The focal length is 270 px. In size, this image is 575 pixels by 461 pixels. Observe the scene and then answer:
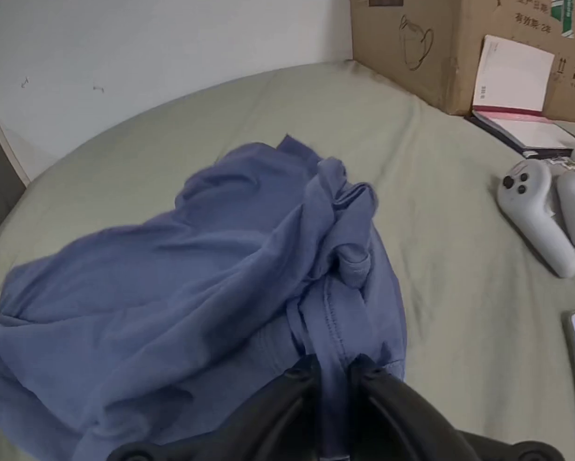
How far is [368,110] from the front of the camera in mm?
414

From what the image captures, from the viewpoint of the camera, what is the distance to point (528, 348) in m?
0.118

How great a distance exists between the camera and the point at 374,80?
56.3cm

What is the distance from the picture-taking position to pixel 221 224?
249mm

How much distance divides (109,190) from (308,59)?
0.763 metres

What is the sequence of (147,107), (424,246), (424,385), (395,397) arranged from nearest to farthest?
(395,397) < (424,385) < (424,246) < (147,107)

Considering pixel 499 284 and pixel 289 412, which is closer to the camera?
pixel 289 412

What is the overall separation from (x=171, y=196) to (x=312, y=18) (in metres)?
0.802

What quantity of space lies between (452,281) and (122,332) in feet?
0.851

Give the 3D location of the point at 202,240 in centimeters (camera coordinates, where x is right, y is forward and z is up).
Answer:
(-7.6, 23.0, -0.8)

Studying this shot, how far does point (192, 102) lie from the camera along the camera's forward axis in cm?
69.9

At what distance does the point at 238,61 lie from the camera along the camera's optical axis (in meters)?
0.797

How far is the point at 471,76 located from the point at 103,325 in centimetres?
60.5

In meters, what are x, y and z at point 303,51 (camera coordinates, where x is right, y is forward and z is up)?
(0.031, 0.798, 0.623)

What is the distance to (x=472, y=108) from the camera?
37.2 centimetres

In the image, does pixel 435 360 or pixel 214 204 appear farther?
pixel 214 204

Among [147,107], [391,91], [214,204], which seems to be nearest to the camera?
[214,204]

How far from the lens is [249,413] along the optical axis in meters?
0.067

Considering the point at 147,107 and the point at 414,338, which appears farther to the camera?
the point at 147,107

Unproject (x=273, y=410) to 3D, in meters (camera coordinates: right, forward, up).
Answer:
(-0.006, 0.068, -0.053)

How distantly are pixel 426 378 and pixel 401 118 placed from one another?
1.261 feet

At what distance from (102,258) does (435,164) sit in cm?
39.3

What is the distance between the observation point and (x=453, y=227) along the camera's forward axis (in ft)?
0.675
